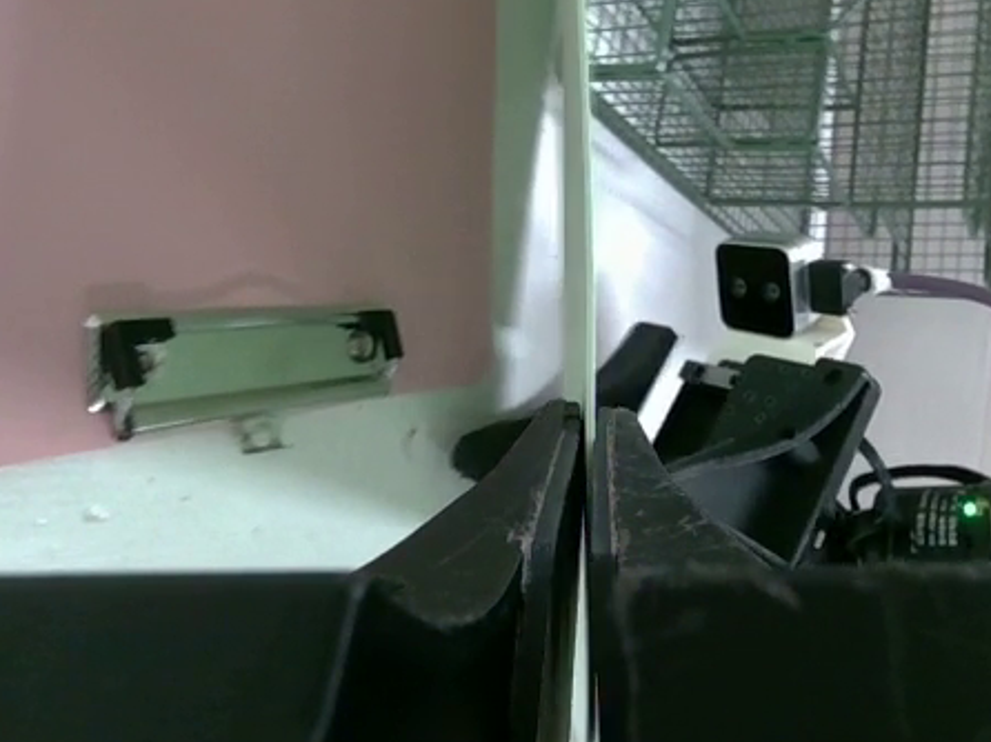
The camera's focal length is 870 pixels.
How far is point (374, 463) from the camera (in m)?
0.281
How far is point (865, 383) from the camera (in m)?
0.320
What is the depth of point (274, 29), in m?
0.236
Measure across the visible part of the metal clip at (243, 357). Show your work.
True size ≈ 3.8 cm
Edges: (242, 309), (246, 447)
Apparent size = sqrt((246 - 242)^2 + (447 - 309)^2) = 138 px
